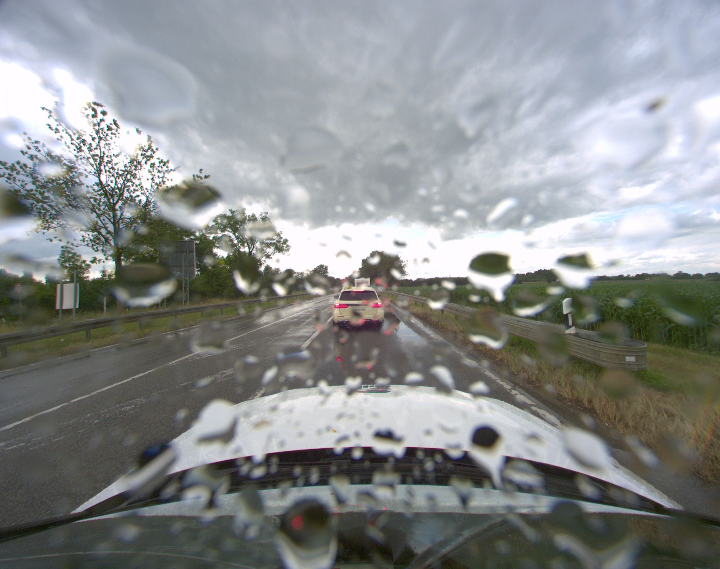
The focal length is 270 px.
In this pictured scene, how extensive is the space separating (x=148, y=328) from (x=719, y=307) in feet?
67.0

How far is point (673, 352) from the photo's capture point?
7787mm

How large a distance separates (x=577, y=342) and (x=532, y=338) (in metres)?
1.06

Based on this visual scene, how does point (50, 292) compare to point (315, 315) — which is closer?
point (315, 315)

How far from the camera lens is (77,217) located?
604 inches

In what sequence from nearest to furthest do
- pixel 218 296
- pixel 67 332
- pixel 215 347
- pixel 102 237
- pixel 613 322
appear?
pixel 215 347 → pixel 67 332 → pixel 613 322 → pixel 102 237 → pixel 218 296

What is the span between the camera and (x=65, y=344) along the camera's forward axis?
8.13 meters

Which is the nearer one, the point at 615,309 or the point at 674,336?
the point at 674,336

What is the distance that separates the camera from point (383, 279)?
71.1 m

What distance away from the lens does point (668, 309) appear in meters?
9.12

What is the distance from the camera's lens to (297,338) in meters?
7.79

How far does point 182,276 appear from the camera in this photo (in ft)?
62.9

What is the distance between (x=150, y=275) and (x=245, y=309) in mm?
22629

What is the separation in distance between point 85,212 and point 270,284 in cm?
4604

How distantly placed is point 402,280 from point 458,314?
56855 mm

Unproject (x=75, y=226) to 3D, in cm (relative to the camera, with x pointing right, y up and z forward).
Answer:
(-1760, 339, 1639)

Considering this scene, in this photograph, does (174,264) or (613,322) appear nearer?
(613,322)

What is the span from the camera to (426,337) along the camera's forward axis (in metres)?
7.62

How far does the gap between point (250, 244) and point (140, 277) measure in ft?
55.7

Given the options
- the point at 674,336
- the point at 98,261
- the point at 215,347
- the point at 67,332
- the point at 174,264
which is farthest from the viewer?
the point at 174,264

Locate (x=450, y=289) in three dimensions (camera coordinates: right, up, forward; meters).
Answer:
(10.81, -0.79, 34.13)

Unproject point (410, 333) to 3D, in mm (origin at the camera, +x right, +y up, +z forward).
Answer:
(1414, -1554, 8422)

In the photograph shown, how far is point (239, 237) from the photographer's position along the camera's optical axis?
30.3 metres
